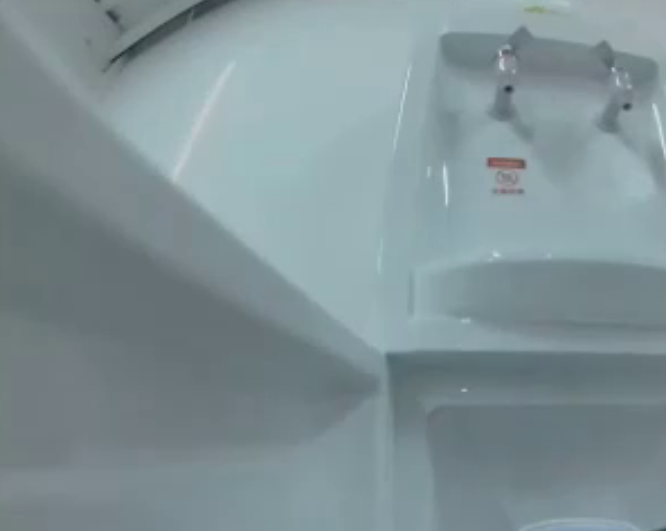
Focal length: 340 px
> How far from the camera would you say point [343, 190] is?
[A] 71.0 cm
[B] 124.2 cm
A
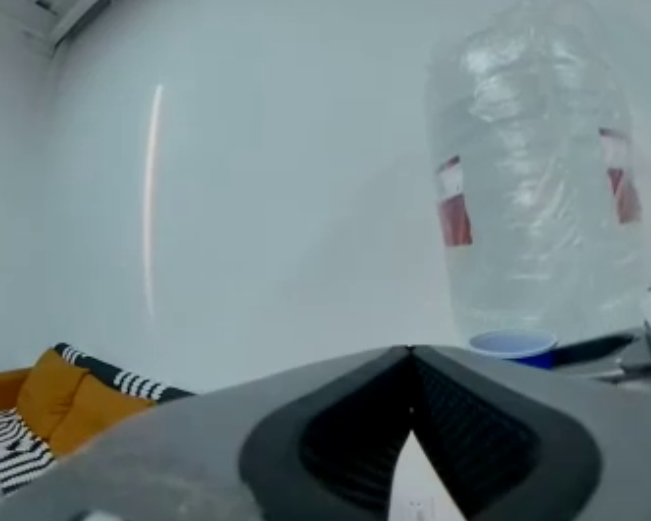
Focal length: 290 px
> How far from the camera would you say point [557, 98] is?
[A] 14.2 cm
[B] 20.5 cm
B
